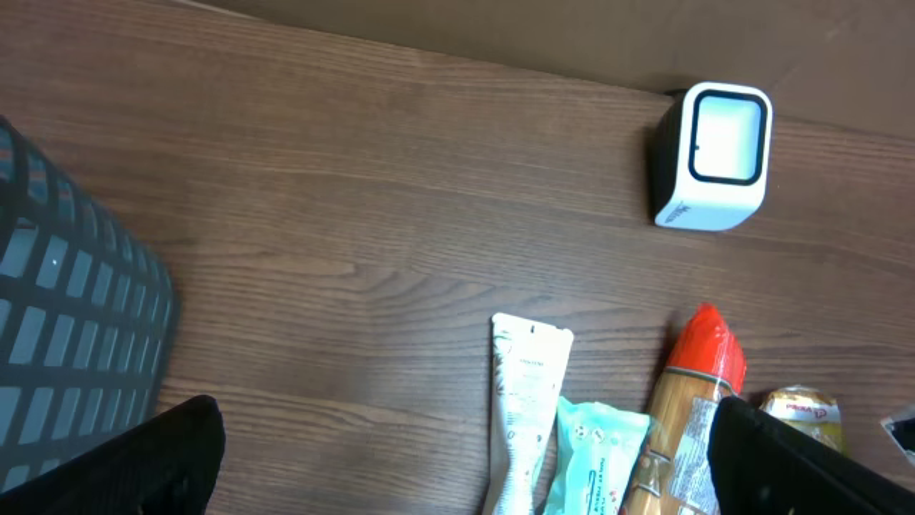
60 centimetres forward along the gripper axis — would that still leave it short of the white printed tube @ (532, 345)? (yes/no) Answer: no
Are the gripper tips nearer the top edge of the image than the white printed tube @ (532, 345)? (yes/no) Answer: no
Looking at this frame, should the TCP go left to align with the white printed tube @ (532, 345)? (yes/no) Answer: no
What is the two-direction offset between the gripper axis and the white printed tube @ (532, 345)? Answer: 6.5 centimetres right, 17.9 centimetres down
